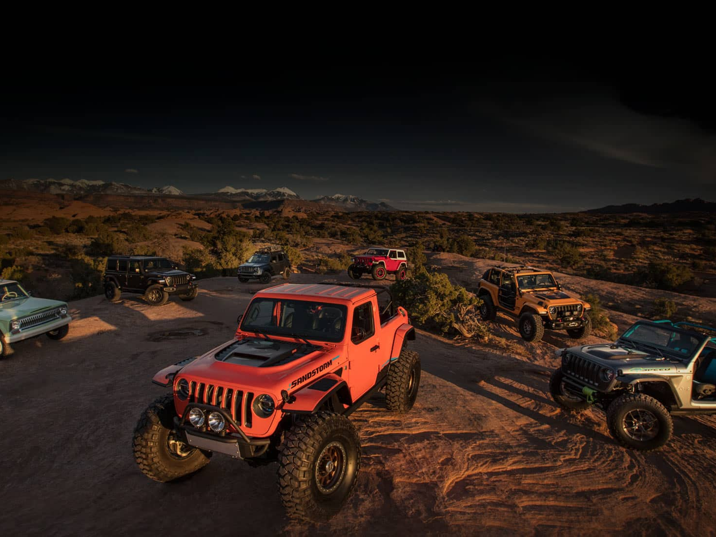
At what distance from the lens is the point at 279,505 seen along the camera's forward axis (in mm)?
4161

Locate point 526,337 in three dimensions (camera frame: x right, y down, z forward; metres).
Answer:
(5.05, 2.07, 11.65)

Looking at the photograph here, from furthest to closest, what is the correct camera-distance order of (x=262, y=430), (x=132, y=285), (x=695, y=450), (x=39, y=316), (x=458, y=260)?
(x=458, y=260) → (x=132, y=285) → (x=39, y=316) → (x=695, y=450) → (x=262, y=430)

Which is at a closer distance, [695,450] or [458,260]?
[695,450]

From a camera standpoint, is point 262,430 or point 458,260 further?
point 458,260

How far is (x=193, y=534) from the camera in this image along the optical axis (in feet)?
11.9

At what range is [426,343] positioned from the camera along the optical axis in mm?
11065

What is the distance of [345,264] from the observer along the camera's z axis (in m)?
26.6

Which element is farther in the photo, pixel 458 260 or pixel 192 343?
pixel 458 260

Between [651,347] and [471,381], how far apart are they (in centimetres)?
319

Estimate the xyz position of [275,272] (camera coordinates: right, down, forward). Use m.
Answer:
(-4.42, 0.23, 20.35)

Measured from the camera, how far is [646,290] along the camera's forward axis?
67.9ft

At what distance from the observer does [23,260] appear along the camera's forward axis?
80.5 ft

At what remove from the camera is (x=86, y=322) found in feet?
38.8

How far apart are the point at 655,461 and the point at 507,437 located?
1.92m

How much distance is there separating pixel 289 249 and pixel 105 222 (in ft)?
104

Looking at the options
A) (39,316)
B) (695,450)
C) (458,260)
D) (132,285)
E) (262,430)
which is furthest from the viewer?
(458,260)

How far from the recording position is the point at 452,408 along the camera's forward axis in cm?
666

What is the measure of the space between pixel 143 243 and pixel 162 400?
111 ft

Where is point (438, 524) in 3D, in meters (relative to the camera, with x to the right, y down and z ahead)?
(0.82, 2.64, 3.97)

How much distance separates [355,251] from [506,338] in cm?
2262

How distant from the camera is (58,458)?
16.5 feet

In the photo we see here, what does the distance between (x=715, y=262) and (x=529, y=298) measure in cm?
2800
